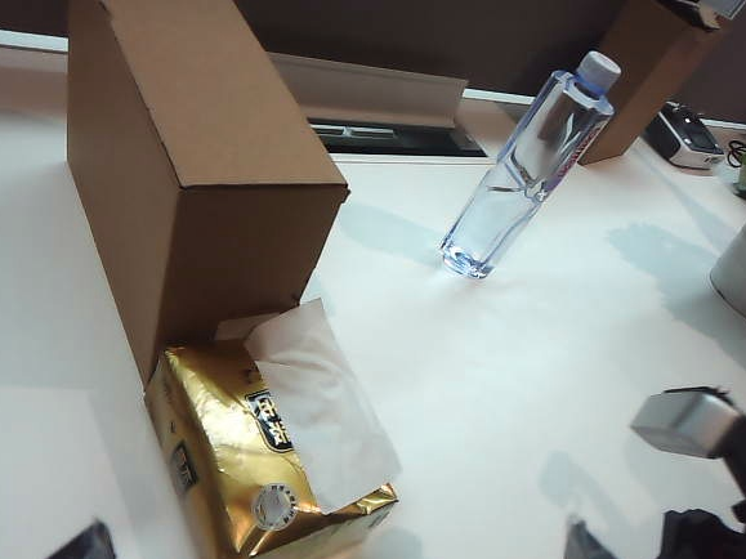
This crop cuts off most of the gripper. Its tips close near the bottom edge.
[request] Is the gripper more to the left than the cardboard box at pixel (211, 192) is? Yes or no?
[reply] No.
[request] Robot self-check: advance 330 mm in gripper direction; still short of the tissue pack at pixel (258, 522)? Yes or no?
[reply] No.
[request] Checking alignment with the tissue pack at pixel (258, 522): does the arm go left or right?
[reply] Left.
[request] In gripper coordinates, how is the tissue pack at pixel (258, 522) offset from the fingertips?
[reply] Left 61 mm, down 158 mm, forward 142 mm.
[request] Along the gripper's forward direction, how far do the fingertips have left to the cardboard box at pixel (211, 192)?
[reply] 202 mm.
